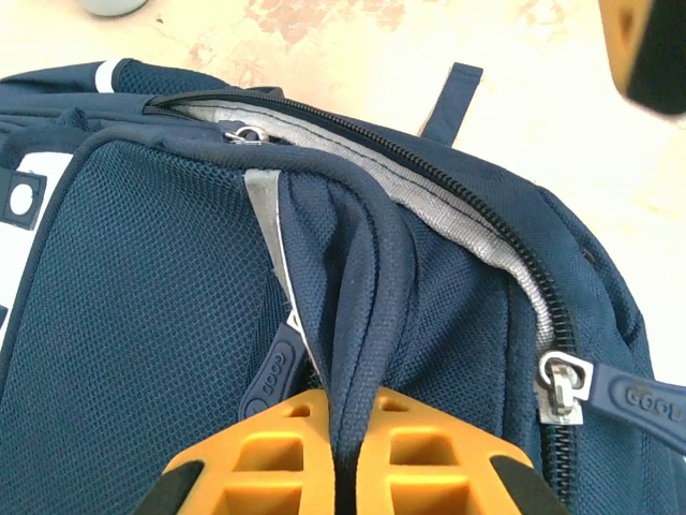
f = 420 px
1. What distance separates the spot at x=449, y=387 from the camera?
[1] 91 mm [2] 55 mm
[1] 91 mm
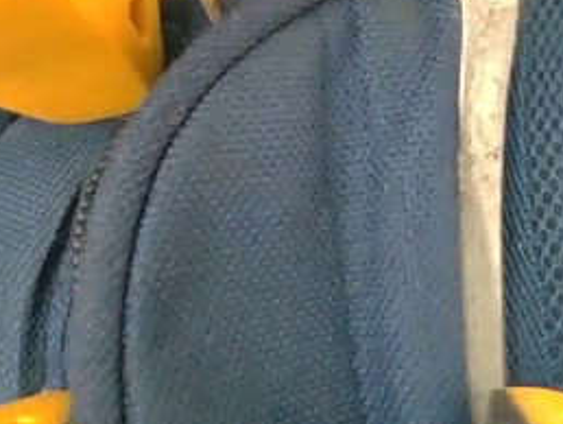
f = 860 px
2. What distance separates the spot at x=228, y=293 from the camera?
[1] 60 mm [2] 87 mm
[2] 87 mm
